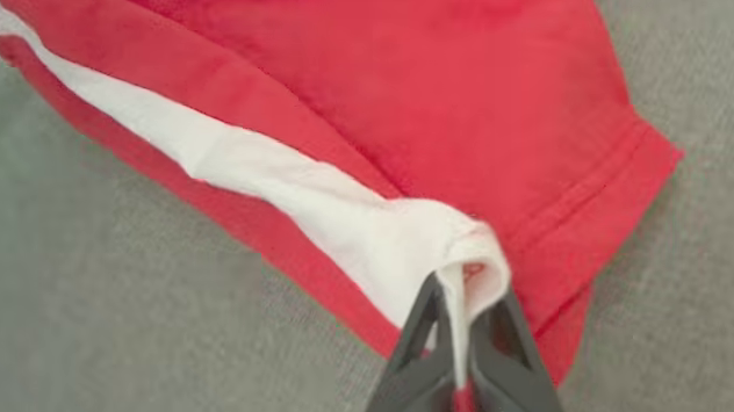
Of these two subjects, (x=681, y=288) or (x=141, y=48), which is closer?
(x=681, y=288)

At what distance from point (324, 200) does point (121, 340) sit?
131 millimetres

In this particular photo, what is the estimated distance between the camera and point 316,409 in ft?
0.666

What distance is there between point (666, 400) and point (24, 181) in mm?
309

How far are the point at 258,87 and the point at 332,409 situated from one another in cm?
12.0

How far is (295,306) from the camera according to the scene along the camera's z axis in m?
0.224

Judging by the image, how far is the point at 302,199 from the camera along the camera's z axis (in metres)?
0.178

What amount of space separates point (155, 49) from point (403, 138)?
0.332 feet

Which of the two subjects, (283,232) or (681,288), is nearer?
(681,288)

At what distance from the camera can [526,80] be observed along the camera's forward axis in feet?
0.667

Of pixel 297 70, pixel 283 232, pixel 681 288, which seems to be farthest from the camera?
pixel 297 70

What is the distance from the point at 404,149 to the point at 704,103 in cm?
11.3

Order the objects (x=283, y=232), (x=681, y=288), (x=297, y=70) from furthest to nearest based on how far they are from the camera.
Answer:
(x=297, y=70)
(x=283, y=232)
(x=681, y=288)

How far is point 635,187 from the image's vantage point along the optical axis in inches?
7.22

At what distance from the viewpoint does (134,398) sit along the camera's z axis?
23.7 centimetres

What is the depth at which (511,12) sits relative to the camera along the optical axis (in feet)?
0.732

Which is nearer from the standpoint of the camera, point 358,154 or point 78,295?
point 358,154

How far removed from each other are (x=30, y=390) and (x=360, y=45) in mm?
197

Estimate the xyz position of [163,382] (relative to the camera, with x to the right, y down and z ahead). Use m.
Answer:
(-0.079, 0.069, 0.235)

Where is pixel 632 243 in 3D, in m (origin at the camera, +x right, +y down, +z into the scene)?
(0.090, 0.012, 0.182)

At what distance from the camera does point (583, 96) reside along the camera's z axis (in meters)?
0.194

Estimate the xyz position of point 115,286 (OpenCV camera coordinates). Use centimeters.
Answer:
(-10.5, 3.5, 26.4)

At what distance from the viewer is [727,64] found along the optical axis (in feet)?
0.663
